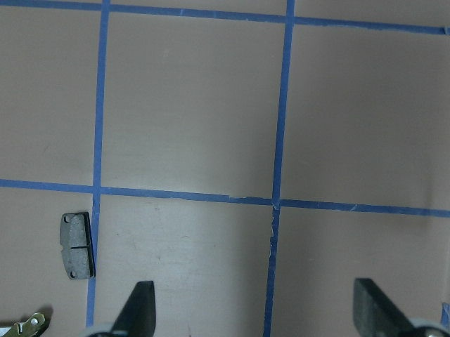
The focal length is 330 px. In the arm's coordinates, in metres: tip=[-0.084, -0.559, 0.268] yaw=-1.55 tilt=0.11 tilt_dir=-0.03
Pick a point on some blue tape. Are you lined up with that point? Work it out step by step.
Blue tape: pixel (97, 200)
Going straight down, the gripper lands at: (236, 211)
Gap right in the image ~ -0.187 m
Gap up in the image ~ 0.019 m
Image right, in the arm's axes = (cos(yaw), sin(yaw)) = (cos(-1.55), sin(-1.55)) = (0.021, -1.000)
Image up, in the arm's axes = (-sin(yaw), cos(yaw)) = (1.000, 0.021)
Move = gap right * image right + gap up * image up = -0.187 * (0.021, -1.000) + 0.019 * (1.000, 0.021) = (0.015, 0.187) m
Target = tip + move = (-0.084, -0.559) + (0.015, 0.187) = (-0.069, -0.372) m
Length of the move = sqrt(0.015**2 + 0.187**2) = 0.188 m
Lined up (within 0.02 m)? 0.188 >= 0.02, so no
